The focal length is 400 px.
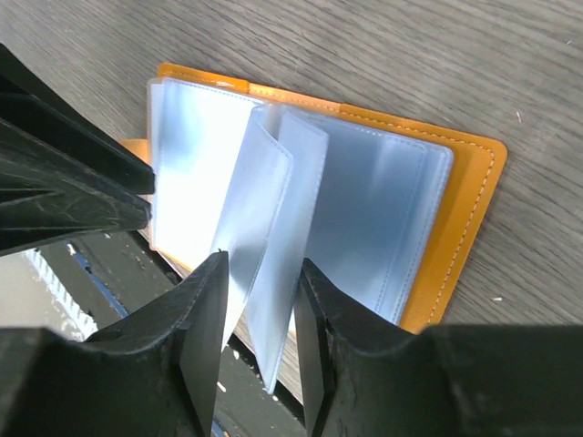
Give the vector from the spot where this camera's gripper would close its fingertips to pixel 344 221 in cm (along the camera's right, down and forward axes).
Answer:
(3.4, -1.6, 0.4)

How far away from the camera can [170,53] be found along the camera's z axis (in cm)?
19.7

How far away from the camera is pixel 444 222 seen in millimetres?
137

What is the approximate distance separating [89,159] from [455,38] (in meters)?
0.143

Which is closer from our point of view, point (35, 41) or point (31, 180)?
point (31, 180)

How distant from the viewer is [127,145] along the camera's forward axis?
21.9 cm

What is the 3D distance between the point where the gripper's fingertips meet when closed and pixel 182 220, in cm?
7.3

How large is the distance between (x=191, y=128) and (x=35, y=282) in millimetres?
277

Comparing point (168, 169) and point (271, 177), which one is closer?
point (271, 177)

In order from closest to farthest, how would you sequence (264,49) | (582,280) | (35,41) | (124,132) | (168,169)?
(582,280), (264,49), (168,169), (124,132), (35,41)

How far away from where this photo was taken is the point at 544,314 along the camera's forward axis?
0.129 metres

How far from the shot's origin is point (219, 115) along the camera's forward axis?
0.172 meters

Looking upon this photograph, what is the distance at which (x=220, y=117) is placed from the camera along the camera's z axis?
0.172 meters

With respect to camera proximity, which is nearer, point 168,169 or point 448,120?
point 448,120

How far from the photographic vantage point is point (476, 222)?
13.3 centimetres

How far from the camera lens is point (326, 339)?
0.246ft

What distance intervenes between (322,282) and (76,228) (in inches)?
4.22

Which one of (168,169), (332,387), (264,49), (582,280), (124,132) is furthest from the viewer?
(124,132)

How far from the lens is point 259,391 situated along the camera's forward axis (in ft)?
0.694

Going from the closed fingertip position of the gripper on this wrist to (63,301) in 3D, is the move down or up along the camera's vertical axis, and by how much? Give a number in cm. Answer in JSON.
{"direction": "down", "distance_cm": 5.4}

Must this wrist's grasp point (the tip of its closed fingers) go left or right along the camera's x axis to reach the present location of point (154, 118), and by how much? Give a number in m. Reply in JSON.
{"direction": "left", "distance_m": 0.058}

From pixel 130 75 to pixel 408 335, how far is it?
0.687 feet

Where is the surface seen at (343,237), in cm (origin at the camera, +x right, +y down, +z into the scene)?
(2.0, 0.7, 15.5)

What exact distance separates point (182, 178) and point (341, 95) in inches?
3.53

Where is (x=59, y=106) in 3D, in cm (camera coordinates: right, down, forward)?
(-9.1, -4.4, 14.7)

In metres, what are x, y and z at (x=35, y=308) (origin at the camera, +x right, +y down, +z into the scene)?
(-0.250, 0.088, 0.365)

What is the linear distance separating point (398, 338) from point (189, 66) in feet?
0.550
